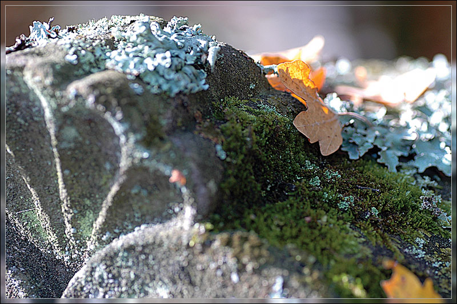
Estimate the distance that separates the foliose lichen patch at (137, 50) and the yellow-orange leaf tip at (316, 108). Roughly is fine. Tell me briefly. I get 92 mm.
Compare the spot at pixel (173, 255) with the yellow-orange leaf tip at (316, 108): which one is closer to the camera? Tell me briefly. Pretty sure it's the spot at pixel (173, 255).
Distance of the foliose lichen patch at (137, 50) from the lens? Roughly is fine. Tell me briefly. Looks like 191 mm.
